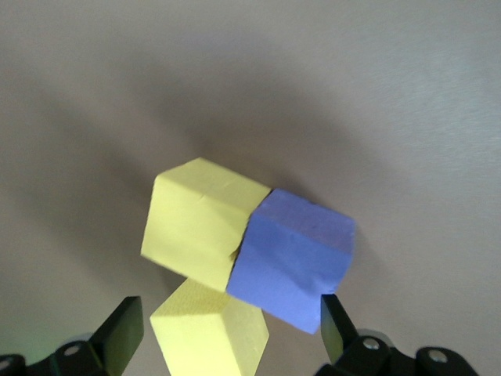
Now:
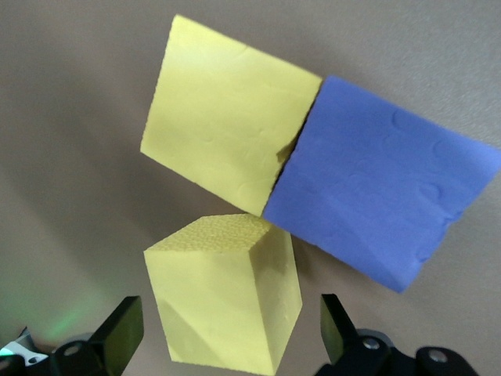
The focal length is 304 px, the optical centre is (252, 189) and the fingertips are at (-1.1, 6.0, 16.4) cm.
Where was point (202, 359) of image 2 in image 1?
out of view
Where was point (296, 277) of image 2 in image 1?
[262, 317]
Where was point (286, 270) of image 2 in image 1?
[253, 314]
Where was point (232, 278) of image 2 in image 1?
[211, 331]
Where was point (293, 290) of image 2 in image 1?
[260, 327]
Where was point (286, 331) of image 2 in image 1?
[255, 359]
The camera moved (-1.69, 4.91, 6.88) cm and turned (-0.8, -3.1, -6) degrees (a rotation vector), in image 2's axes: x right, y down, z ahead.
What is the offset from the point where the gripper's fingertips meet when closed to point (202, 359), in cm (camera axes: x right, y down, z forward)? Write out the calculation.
In image 1: out of view, so can't triangulate
Estimated depth ≈ 14.6 cm
Right of the camera = (x - centre x) * depth / focal length = (202 - 252) * 14.6 / 304 = -2.4 cm
Down from the camera = (y - centre y) * depth / focal length = (359 - 189) * 14.6 / 304 = 8.2 cm
Offset = (right, down, depth) - fingertips = (-2.4, 8.2, 14.6) - (-1.1, 6.0, 16.4) = (-1.3, 2.2, -1.8) cm
Would closing now pinch that exact spot? no
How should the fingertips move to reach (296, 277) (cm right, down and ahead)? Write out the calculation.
In image 1: (262, 317)
Lens distortion: small
Corrected for the turn = (262, 317) rotated by (0.8, 3.1, 6) degrees = (265, 313)
Parallax in y = 313 - 277 = 36 px
Pixels from centre = 313 - 189 = 124 px
Depth = (focal length * move down - pixels from centre * move ahead) / parallax = (304 * 4.91 - 124 * 6.88) / 36 = (1492.64 - 853.12) / 36 = 639.52 / 36 = 17.8 cm
Right of the camera = (x - centre x) * depth / focal length = (296 - 252) * 17.8 / 304 = 2.6 cm
Down from the camera = (y - centre y) * depth / focal length = (277 - 189) * 17.8 / 304 = 5.2 cm
Offset = (right, down, depth) - fingertips = (2.6, 5.2, 17.8) - (-1.1, 6.0, 16.4) = (3.7, -0.8, 1.4) cm
Would closing now pinch that exact spot? maybe
